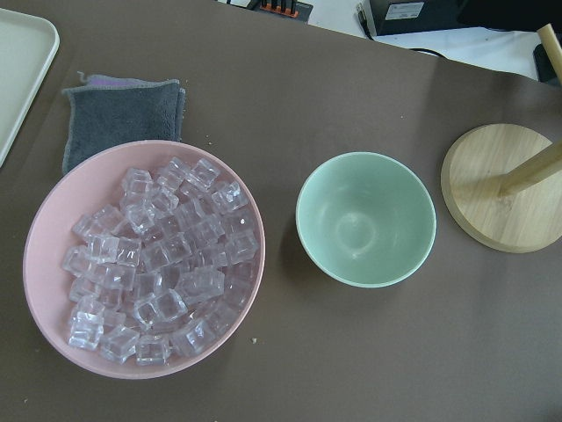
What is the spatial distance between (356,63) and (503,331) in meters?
0.345

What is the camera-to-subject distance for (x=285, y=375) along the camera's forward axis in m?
0.401

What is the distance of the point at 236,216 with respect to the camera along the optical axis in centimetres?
36.1

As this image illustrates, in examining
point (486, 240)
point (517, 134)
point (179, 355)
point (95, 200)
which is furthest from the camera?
point (517, 134)

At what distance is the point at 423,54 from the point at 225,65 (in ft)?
0.811

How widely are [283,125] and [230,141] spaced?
0.211 ft

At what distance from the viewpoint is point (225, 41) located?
1.661ft

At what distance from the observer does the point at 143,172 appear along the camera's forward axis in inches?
15.43

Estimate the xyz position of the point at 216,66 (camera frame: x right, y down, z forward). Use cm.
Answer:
(-8.0, -17.5, 49.6)

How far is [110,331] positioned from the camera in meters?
0.344

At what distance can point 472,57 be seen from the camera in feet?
2.060

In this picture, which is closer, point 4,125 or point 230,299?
point 230,299

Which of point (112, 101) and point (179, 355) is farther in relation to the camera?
point (112, 101)

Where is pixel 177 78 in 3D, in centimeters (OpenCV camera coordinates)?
(-12.6, -15.8, 49.0)

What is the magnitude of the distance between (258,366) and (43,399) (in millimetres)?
209

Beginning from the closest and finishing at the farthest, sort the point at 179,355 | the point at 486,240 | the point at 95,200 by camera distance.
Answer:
the point at 179,355 → the point at 95,200 → the point at 486,240

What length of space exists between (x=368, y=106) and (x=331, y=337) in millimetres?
268

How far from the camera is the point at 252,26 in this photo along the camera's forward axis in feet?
1.683

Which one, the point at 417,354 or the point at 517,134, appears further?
the point at 517,134

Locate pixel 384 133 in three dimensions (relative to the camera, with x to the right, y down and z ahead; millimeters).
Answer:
(120, -90, 476)

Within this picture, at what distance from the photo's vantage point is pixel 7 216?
0.440m

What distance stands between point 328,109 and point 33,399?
1.420ft

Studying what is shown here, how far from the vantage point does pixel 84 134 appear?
18.00 inches
